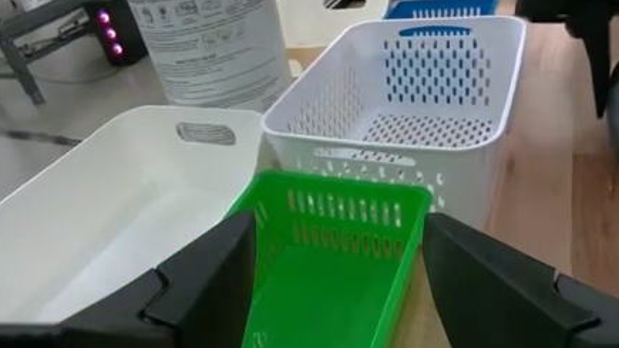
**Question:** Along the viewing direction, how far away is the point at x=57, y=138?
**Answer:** It's about 266.8cm away.

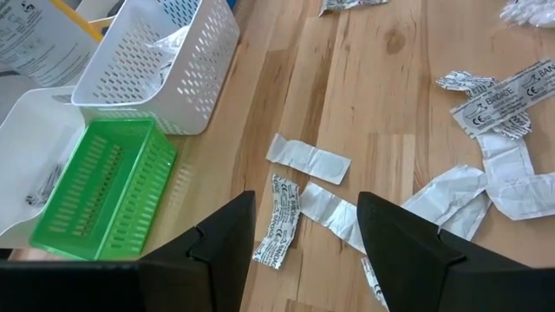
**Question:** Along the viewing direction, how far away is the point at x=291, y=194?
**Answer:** It's about 26.5cm away.

